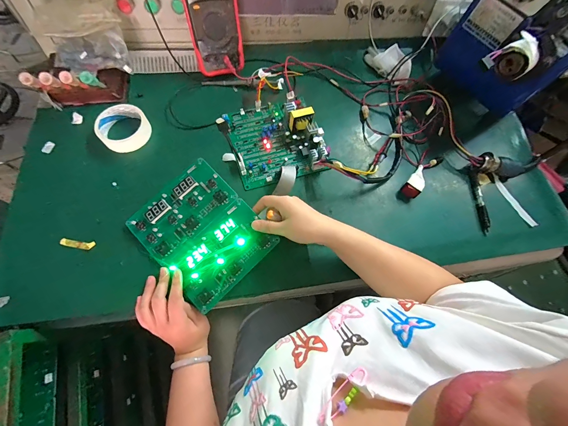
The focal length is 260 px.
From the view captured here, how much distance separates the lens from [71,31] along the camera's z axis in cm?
47.6

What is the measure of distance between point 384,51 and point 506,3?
8.79 inches

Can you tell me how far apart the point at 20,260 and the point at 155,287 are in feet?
0.68

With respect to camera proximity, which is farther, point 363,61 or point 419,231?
point 363,61

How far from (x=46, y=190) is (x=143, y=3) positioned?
0.39 metres

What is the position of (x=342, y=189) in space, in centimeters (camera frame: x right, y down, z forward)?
(11.1, -4.5, 50.0)

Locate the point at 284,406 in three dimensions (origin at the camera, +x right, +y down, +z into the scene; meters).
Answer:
(0.001, 0.180, 0.243)

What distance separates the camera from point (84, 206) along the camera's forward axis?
1.478 ft

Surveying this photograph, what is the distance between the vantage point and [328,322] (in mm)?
321

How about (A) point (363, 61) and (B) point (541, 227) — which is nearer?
(B) point (541, 227)

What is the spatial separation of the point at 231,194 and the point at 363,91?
0.37 metres

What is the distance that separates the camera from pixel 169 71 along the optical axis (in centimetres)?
55.8

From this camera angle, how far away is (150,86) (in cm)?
54.4

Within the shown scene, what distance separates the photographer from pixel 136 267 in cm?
42.7

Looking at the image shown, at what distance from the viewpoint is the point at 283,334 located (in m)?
0.58

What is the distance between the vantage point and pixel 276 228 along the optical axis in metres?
0.40

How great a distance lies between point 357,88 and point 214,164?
35.0cm

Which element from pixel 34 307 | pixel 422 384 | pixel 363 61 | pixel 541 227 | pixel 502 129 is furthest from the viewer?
pixel 363 61

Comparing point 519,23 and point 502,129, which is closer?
point 519,23

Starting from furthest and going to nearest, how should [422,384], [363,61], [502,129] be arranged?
1. [363,61]
2. [502,129]
3. [422,384]

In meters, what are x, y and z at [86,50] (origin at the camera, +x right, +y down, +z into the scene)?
(-0.372, -0.307, 0.493)

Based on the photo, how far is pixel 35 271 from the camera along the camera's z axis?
40.1 centimetres

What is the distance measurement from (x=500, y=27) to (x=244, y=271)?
0.58m
